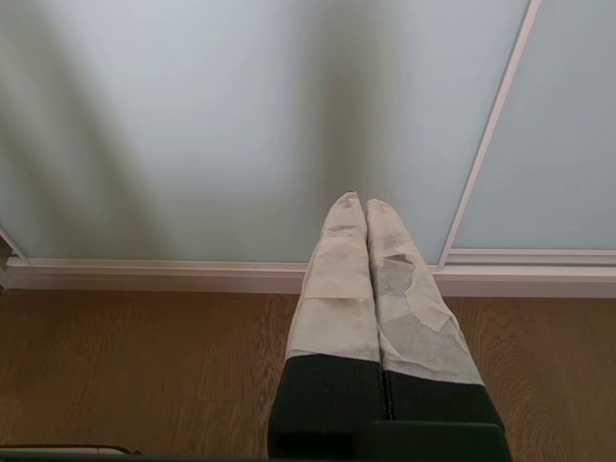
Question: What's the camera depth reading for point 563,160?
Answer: 67.9 cm.

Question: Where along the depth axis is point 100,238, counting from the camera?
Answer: 86.0 cm.

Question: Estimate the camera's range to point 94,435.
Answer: 77.7 cm.

